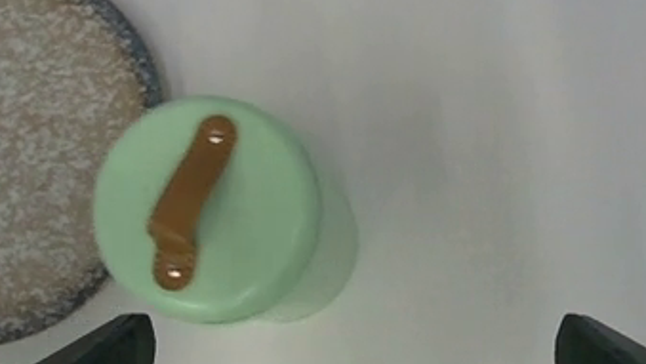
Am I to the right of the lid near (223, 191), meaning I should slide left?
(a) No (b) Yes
b
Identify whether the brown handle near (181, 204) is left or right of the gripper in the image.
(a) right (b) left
b
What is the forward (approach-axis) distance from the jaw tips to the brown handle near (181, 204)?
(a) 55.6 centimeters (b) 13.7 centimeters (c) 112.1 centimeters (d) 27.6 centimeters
b
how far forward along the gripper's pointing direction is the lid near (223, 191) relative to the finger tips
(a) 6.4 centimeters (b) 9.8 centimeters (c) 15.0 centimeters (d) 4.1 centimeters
c
